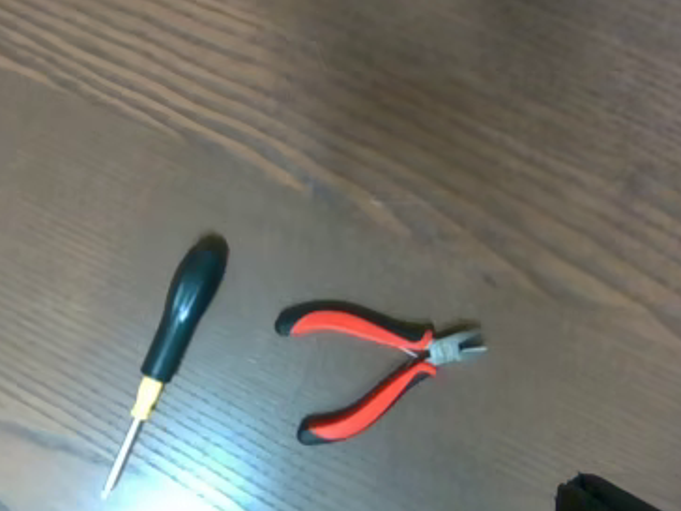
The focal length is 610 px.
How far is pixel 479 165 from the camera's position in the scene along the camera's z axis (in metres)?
0.344

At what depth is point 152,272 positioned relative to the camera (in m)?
0.333

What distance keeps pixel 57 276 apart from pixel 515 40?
0.286m

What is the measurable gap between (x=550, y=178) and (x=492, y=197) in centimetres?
3.2

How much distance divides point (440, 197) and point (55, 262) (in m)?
0.219

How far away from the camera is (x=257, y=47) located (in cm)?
34.5

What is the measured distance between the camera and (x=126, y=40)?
342 millimetres

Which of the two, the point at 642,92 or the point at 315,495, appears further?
the point at 642,92

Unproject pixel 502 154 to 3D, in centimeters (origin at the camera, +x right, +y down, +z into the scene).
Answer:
(8.5, -5.4, 34.5)

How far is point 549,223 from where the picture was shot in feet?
1.127

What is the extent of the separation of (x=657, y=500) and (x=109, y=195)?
0.340 m

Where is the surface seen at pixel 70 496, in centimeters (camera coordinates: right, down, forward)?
(-15.4, 13.7, 32.2)

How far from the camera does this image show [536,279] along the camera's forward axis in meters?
0.341

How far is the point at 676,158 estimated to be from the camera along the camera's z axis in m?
0.349

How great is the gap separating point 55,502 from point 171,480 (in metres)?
0.070

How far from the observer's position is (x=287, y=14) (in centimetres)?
34.7

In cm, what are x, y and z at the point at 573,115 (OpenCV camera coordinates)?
(12.3, -7.5, 34.8)

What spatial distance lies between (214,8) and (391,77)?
10.8 centimetres

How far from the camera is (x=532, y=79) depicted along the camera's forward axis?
0.349 metres
